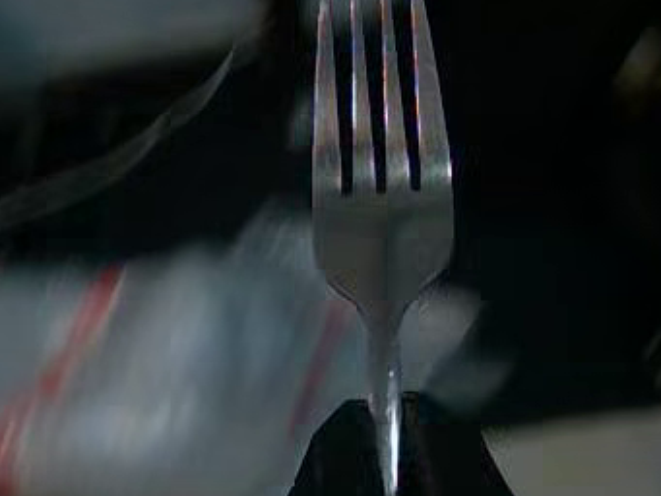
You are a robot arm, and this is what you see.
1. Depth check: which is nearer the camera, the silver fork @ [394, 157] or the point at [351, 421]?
the point at [351, 421]
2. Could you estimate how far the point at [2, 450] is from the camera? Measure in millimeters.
744 millimeters
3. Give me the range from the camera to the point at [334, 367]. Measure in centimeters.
88 centimeters
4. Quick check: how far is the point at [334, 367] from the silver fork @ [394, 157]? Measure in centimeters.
76 centimeters
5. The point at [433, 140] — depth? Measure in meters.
0.13 meters
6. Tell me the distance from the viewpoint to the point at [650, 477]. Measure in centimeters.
90 centimeters
